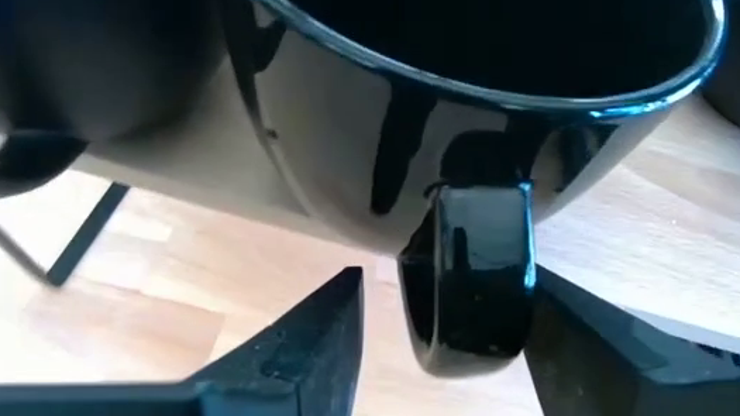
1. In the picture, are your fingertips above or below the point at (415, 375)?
above
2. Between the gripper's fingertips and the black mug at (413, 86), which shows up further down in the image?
the gripper's fingertips
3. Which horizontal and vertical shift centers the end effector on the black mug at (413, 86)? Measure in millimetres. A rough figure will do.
8 left, then 48 up
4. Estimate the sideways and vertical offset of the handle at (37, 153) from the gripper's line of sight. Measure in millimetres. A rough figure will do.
103 left, then 28 up
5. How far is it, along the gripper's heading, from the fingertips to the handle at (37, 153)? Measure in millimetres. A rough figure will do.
18
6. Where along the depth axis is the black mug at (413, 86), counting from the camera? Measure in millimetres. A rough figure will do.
68
